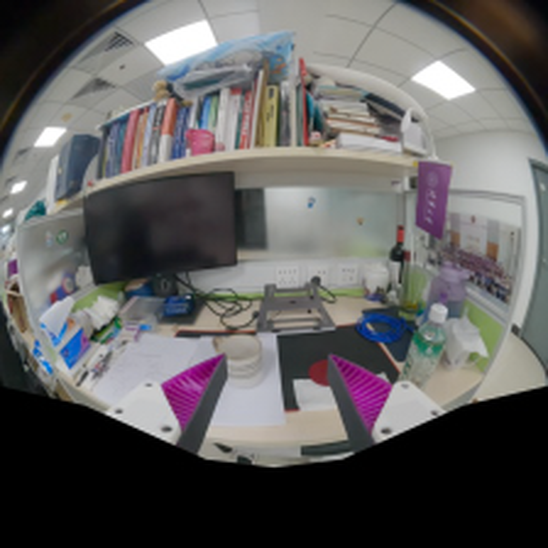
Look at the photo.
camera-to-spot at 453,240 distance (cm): 42.7
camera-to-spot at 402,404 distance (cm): 7.1
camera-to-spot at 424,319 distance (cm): 46.8
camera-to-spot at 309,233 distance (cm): 75.6
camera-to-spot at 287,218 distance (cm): 74.1
